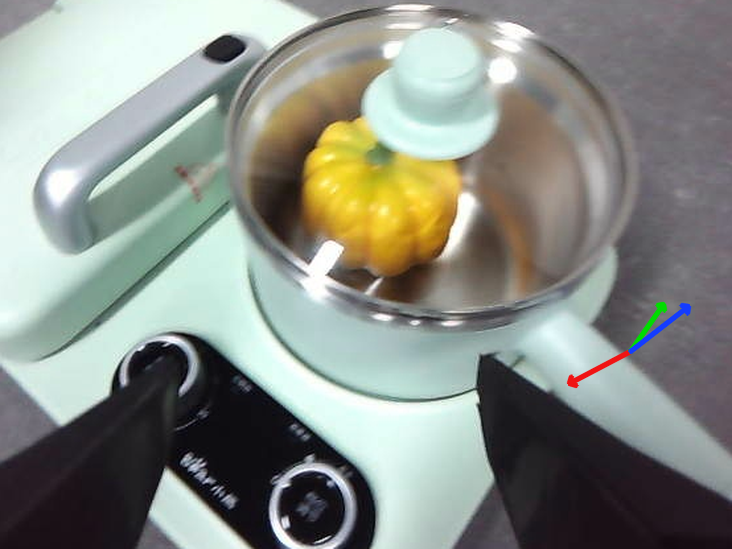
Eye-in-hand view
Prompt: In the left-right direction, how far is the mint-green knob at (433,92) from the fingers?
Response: right: 35 mm

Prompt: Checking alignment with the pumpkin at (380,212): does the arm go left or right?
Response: right

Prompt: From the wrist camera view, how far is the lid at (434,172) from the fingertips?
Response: approx. 170 mm

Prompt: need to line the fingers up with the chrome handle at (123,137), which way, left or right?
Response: left

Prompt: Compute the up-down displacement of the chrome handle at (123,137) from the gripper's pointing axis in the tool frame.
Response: up: 17 mm

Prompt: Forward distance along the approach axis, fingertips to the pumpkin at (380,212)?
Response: approx. 149 mm

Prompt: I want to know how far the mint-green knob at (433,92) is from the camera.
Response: approx. 198 mm

